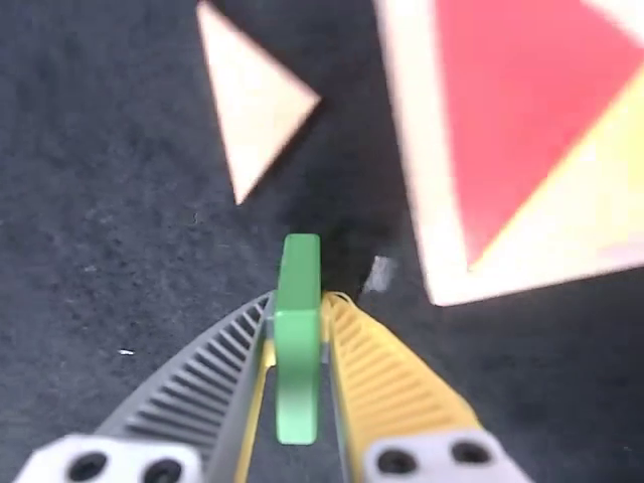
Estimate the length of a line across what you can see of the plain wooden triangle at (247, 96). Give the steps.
Actual span ~ 2.4 cm
Edges: (214, 103), (306, 84)
Span in pixels = sqrt((306 - 214)**2 + (103 - 84)**2) = 94 px
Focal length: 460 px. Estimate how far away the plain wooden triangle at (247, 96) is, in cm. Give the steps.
Depth = focal length * actual span / span in pixels = 460 * 2.4 / 94 = 11.7 cm
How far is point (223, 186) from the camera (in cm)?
13.1
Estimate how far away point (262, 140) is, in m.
0.118
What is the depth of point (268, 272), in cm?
14.2
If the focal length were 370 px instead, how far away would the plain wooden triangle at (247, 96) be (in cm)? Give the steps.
Depth = focal length * actual span / span in pixels = 370 * 2.4 / 94 = 9.4 cm
